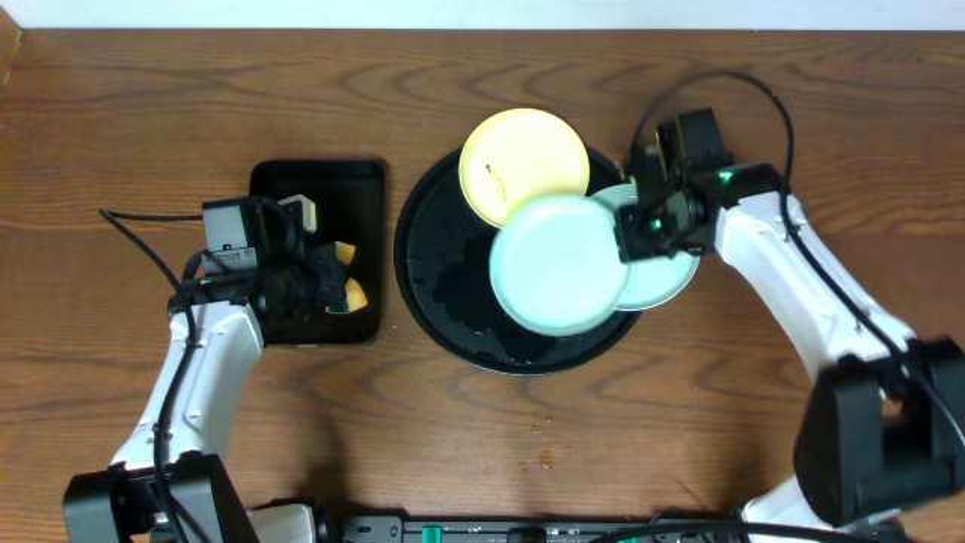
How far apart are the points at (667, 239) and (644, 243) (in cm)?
4.3
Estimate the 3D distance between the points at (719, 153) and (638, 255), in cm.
15.2
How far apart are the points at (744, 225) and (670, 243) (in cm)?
17.3
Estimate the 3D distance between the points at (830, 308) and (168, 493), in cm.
46.7
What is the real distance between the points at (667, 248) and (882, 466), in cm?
34.1
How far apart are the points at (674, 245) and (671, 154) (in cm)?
10.0
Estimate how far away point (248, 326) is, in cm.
57.8
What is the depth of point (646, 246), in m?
0.776
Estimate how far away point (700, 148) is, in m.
0.670
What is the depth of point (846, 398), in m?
0.437
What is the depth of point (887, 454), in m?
0.459
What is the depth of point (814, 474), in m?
0.485
